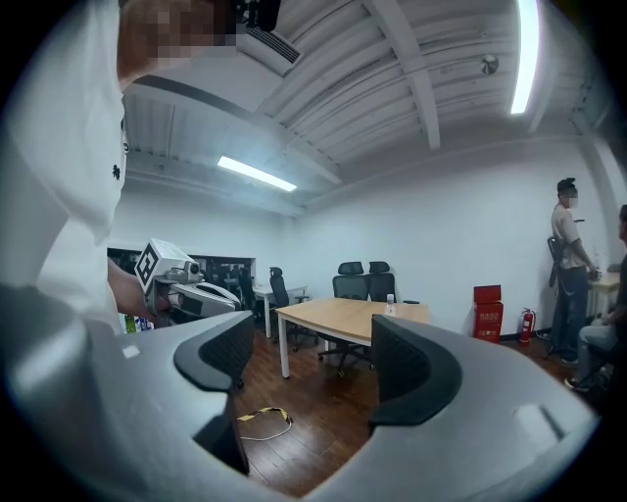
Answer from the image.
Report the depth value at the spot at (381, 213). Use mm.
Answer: 1911 mm
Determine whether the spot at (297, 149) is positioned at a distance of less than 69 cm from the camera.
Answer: no
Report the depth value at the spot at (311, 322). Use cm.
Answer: 90.6 cm
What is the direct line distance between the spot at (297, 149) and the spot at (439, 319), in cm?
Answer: 263.2 cm
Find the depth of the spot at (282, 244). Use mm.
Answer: 3275 mm
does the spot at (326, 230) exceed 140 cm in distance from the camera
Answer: yes
